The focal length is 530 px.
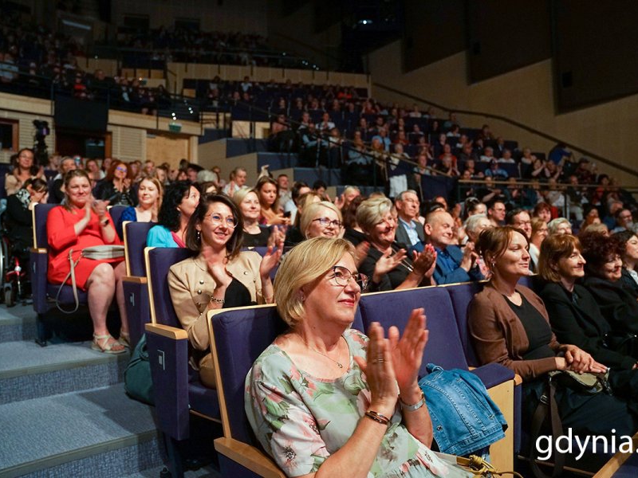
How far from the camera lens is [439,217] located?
275 cm

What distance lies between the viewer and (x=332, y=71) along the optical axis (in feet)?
42.7

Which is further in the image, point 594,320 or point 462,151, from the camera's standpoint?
point 462,151

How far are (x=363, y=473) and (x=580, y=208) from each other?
6382 mm

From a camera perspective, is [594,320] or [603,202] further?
[603,202]

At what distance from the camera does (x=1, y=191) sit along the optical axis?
14.5 feet

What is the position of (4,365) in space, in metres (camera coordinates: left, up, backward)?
(1.24, -0.50, -2.13)

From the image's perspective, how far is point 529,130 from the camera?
9.38m

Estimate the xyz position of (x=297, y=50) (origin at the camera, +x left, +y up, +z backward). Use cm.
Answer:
(58, 523, -1485)

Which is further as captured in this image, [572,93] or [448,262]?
[572,93]

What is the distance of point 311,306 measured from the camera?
121 cm

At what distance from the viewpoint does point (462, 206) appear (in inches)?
220

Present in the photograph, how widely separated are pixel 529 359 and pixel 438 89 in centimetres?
1056

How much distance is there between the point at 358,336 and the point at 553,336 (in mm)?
995

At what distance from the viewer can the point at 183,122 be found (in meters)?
9.75

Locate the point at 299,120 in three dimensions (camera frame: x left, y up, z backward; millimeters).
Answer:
(317, 1925, -8704)

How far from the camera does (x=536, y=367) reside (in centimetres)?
174

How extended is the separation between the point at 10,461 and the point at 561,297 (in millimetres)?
1985

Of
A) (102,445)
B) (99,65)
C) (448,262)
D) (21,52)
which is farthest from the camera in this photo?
(99,65)

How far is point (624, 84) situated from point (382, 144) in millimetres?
3927

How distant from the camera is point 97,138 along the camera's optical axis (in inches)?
373

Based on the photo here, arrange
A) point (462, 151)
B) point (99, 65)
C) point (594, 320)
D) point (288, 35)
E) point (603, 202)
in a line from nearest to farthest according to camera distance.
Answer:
point (594, 320)
point (603, 202)
point (462, 151)
point (99, 65)
point (288, 35)

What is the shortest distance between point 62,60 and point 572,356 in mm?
11230
